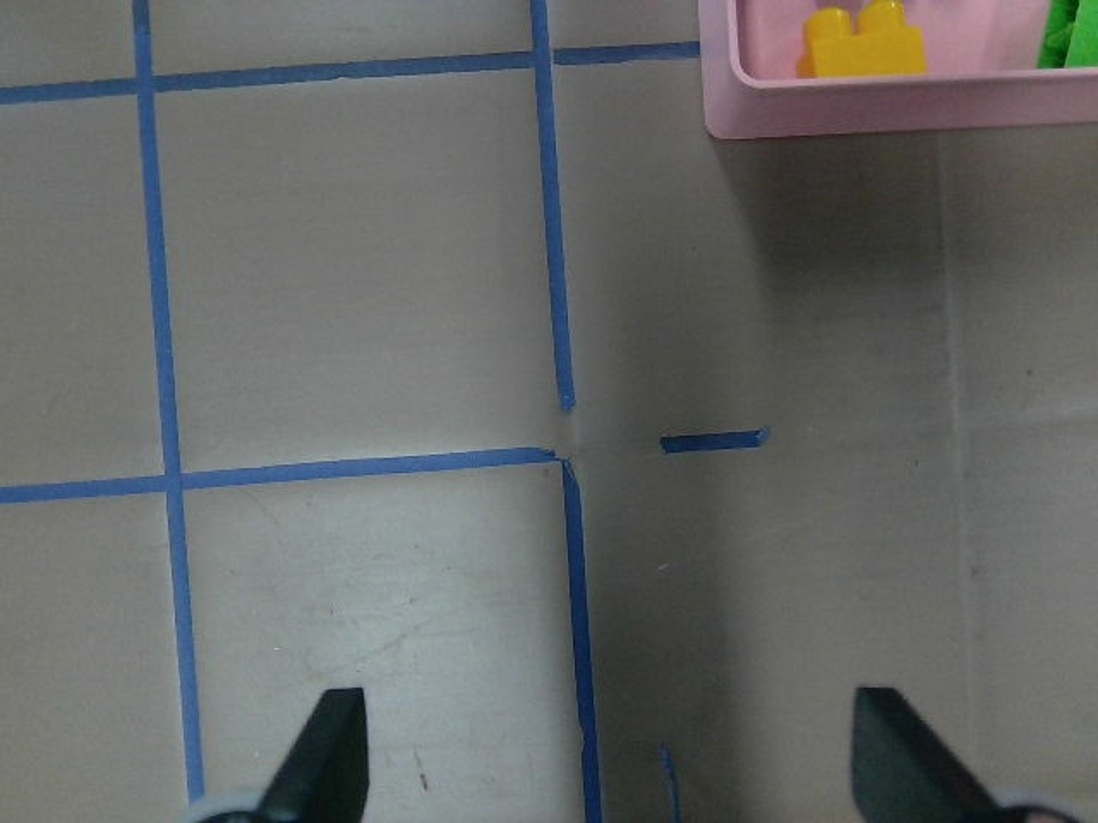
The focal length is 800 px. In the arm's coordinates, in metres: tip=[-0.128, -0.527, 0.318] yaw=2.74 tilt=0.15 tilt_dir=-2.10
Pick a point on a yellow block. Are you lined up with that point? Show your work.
Yellow block: at (886, 47)
Spot straight below the gripper: (569, 527)
Error right in the picture ≈ 0.188 m
Error up in the picture ≈ 0.278 m
Picture right, in the arm's axes = (cos(yaw), sin(yaw)) = (cos(2.74), sin(2.74)) = (-0.920, 0.391)
Picture up, in the arm's axes = (-sin(yaw), cos(yaw)) = (-0.391, -0.920)
Move = error right × picture right + error up × picture up = 0.188 × (-0.920, 0.391) + 0.278 × (-0.391, -0.920) = (-0.282, -0.182) m
Target = tip + move = (-0.128, -0.527) + (-0.282, -0.182) = (-0.410, -0.709) m
Length of the move = √((-0.282)² + (-0.182)²) = 0.336 m
Lined up (within 0.02 m)? 0.336 ≥ 0.02, so no
